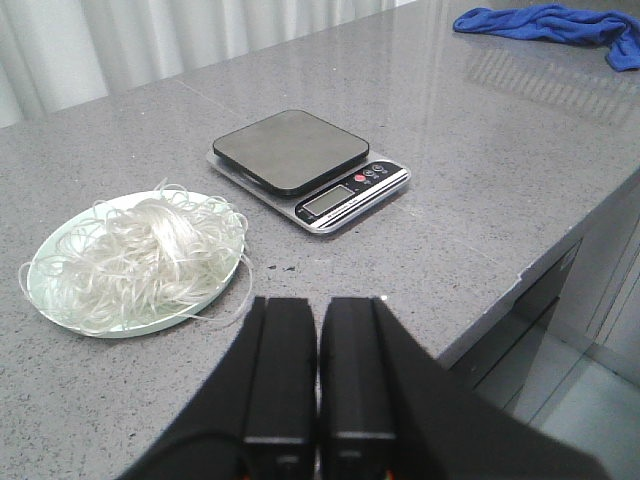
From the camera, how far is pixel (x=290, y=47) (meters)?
0.914
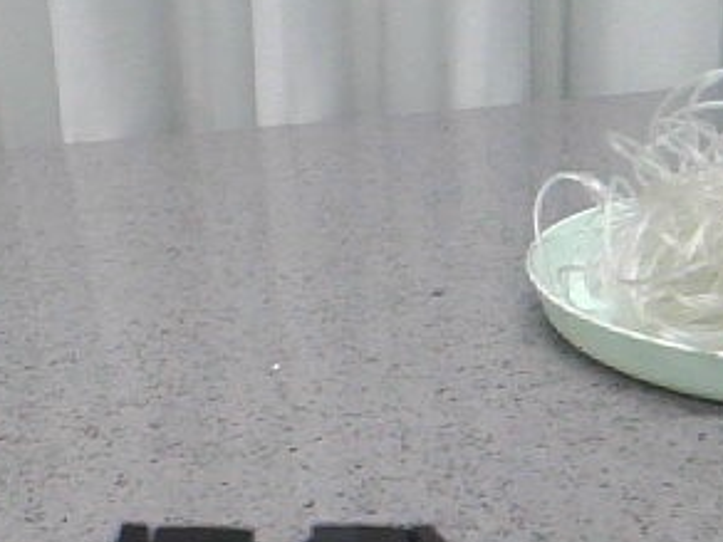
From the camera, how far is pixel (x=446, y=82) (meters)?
0.806
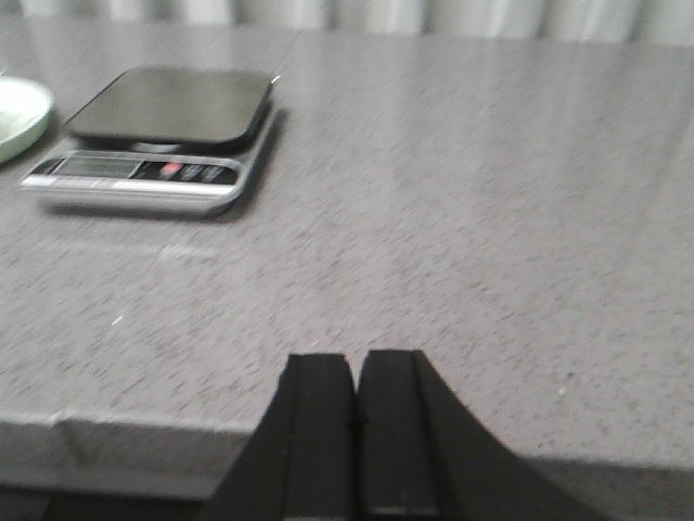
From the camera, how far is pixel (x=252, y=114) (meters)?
0.419
